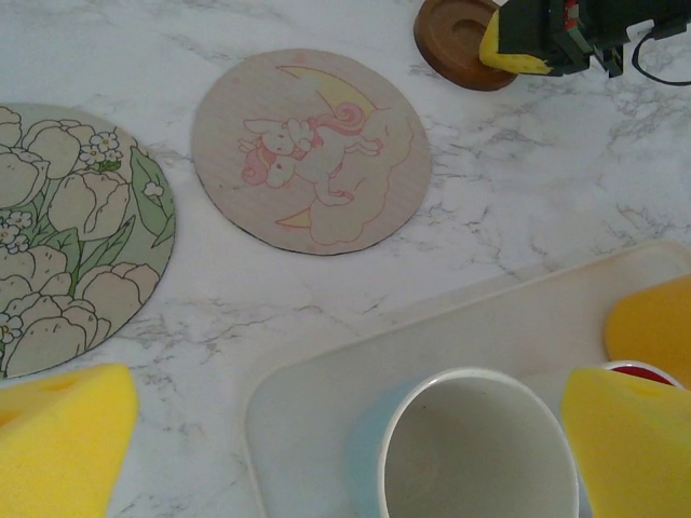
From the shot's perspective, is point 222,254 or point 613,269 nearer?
point 222,254

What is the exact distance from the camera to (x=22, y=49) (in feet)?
0.964

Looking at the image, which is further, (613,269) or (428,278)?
(613,269)

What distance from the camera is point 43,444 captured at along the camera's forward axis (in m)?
0.069

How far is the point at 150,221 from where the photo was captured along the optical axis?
0.881ft

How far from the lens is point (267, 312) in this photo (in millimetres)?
267

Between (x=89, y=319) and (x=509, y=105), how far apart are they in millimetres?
367

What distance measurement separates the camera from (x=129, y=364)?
239 mm

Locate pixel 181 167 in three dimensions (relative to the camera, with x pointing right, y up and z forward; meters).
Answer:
(-0.111, 0.061, 0.288)

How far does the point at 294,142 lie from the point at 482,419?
0.222 m

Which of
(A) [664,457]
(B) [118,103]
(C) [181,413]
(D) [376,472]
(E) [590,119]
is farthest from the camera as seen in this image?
(E) [590,119]

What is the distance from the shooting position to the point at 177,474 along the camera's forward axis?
0.741 ft

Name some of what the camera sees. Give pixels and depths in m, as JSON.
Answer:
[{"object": "floral coaster", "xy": [65, 237], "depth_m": 0.254}, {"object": "cup", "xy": [464, 459], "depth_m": 0.226}, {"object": "unicorn coaster", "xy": [313, 151], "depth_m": 0.314}]

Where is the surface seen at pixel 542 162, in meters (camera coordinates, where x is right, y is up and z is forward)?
(0.171, 0.081, 0.361)

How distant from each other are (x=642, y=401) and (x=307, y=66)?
1.091ft

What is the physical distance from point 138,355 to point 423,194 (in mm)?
221

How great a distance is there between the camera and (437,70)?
1.217ft

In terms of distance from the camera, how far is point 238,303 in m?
0.265
